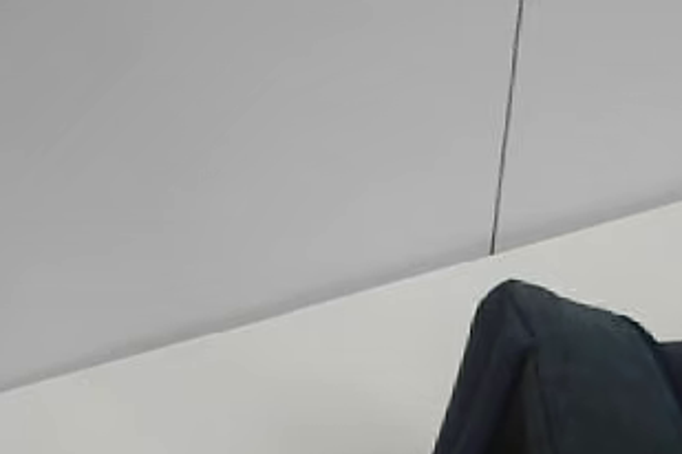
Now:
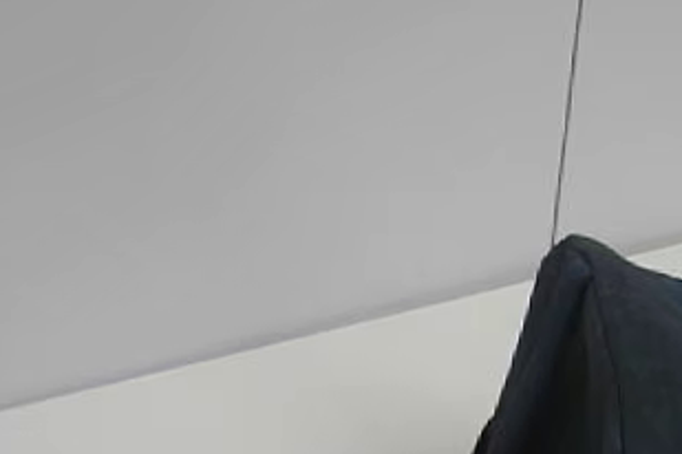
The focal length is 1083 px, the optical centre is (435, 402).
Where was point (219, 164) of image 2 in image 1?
[138, 149]
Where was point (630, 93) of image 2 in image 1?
[580, 60]
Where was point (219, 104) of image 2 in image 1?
[135, 87]
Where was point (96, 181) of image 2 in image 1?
[1, 173]
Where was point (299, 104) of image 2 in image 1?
[223, 83]
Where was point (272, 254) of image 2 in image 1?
[201, 241]
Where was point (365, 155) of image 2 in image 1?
[298, 134]
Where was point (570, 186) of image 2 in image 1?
[518, 158]
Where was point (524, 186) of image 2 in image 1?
[469, 160]
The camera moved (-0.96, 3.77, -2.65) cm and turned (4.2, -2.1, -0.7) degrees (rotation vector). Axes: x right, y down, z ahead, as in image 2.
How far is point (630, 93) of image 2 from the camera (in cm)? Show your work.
In image 1: (580, 60)
Lens distortion: small
Corrected for the turn = (580, 60) rotated by (-4.2, 2.1, 0.7) degrees = (621, 146)
Parallax in y = 146 - 93 = 53 px
Pixels from centre = 146 - 402 = -256 px
Depth = (focal length · move down - pixels from centre · move ahead) / parallax = (1083 · 3.77 - (-256) · (-2.65)) / 53 = (4082.91 - 678.4) / 53 = 3404.51 / 53 = 64.2 cm
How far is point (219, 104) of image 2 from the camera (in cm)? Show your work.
In image 1: (135, 87)
Lens distortion: small
Corrected for the turn = (135, 87) rotated by (-4.2, 2.1, 0.7) degrees = (186, 171)
Parallax in y = 171 - 104 = 67 px
Pixels from centre = 171 - 402 = -231 px
Depth = (focal length · move down - pixels from centre · move ahead) / parallax = (1083 · 3.77 - (-231) · (-2.65)) / 67 = (4082.91 - 612.15) / 67 = 3470.76 / 67 = 51.8 cm
